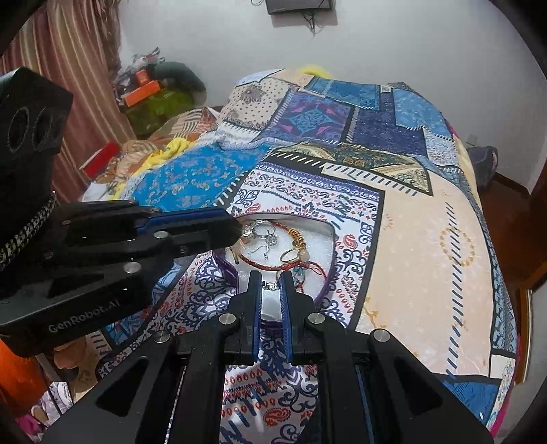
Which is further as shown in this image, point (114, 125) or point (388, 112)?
point (114, 125)

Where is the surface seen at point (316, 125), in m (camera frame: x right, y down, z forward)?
(0.123, -0.248, 0.469)

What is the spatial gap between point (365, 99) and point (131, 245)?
74.2 cm

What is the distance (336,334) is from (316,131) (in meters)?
0.479

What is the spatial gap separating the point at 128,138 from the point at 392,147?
78.31 inches

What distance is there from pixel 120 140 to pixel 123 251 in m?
2.022

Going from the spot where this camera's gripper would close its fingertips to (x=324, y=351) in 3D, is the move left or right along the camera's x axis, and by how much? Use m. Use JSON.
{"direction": "right", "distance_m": 0.019}

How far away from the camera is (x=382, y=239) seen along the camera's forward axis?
192mm

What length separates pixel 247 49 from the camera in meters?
1.105

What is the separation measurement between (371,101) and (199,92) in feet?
5.057

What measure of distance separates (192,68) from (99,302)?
1.945 m

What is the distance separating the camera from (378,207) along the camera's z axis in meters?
0.217

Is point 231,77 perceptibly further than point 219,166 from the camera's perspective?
Yes

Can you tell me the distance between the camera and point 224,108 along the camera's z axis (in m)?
0.611

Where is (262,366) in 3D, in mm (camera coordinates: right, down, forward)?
(-3, 100, 125)

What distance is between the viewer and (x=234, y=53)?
1.148m

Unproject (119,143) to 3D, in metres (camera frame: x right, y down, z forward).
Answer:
(-1.317, -0.736, 1.451)

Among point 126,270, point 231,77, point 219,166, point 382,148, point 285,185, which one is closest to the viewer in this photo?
point 126,270

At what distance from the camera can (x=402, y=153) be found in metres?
0.374

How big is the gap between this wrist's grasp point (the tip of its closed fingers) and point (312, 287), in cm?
3.5

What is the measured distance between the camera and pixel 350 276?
0.174m

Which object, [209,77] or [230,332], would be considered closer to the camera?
[230,332]

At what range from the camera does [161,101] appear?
1268 mm

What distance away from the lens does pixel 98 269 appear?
0.061 m

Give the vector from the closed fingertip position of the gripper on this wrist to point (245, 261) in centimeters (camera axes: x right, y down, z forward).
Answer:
(-1.8, -0.9, 3.2)

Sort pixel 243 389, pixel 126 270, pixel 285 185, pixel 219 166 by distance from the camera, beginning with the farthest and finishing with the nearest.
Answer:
pixel 219 166 > pixel 285 185 > pixel 243 389 > pixel 126 270

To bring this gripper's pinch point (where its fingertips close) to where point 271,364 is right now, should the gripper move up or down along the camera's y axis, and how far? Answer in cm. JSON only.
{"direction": "down", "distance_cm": 6.2}
